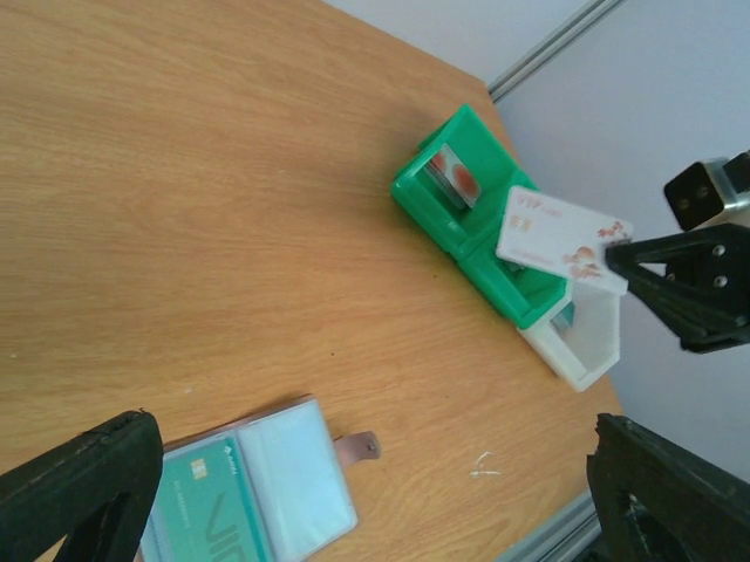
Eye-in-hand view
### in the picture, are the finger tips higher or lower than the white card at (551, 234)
Lower.

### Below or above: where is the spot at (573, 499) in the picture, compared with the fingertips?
Below.

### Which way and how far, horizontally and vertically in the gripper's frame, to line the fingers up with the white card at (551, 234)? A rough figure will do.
Right: 11 centimeters, down: 3 centimeters.

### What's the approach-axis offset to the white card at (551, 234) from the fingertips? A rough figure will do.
About 21 centimeters.

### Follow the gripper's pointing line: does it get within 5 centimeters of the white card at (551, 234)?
No.

